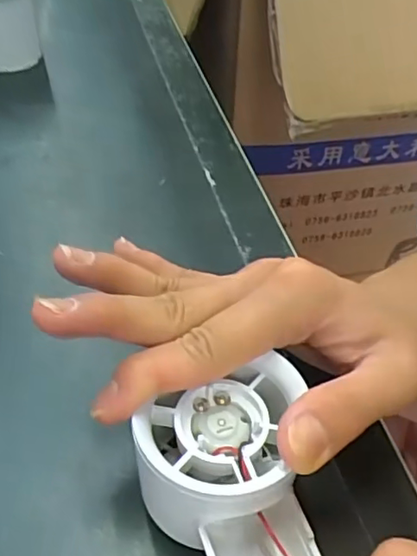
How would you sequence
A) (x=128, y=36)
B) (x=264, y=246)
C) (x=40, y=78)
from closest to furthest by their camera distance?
1. (x=264, y=246)
2. (x=40, y=78)
3. (x=128, y=36)

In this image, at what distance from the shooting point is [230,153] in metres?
0.362

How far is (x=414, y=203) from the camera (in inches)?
26.01

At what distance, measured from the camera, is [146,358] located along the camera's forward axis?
0.176 meters

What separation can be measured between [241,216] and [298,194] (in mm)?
296

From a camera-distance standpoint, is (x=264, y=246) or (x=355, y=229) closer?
(x=264, y=246)

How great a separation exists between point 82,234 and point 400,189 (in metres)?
0.401

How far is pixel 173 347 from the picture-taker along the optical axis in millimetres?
181

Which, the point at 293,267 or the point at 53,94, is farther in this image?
the point at 53,94

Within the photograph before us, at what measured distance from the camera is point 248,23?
475mm

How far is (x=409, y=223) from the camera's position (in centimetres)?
68.5

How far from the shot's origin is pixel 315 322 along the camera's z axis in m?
0.188

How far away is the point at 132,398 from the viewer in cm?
17.2

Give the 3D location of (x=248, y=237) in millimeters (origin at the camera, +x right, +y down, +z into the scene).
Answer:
(22, -21, 314)

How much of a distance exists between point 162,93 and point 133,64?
0.044 m

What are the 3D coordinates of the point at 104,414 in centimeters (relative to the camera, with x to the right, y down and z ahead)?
(-3.1, 4.1, 17.3)

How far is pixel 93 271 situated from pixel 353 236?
52.7 centimetres

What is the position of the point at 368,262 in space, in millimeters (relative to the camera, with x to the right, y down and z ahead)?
(198, -19, 713)

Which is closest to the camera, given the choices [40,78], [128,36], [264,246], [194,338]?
[194,338]

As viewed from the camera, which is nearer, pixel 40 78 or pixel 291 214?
pixel 40 78

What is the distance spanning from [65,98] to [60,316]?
10.64 inches

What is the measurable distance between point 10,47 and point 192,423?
325 millimetres

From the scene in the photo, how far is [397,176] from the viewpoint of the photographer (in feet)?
2.042
